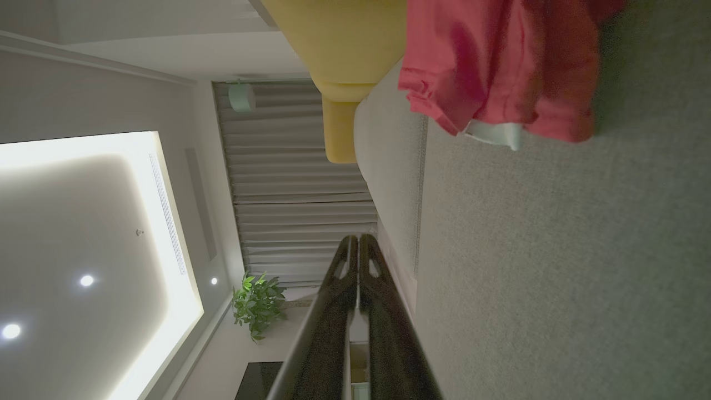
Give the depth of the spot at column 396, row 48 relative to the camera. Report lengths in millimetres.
Close to 708 millimetres.
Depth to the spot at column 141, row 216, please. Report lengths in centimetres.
Its depth is about 248.7 centimetres.
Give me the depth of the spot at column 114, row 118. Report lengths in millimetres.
Its depth is about 2212 millimetres.
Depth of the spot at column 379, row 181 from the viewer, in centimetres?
Estimated at 87.7 centimetres.
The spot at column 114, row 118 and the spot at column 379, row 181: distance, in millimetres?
I get 2588 millimetres.
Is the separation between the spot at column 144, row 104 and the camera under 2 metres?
no
